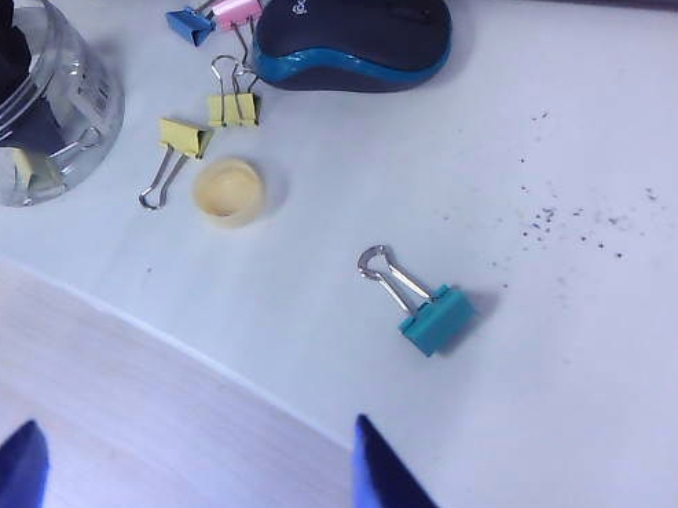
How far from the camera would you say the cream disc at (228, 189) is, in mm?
The camera's distance to the cream disc at (228, 189) comes out to 300 mm.

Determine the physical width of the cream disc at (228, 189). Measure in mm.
A gripper closing on the cream disc at (228, 189) needs an opening of about 33 mm.

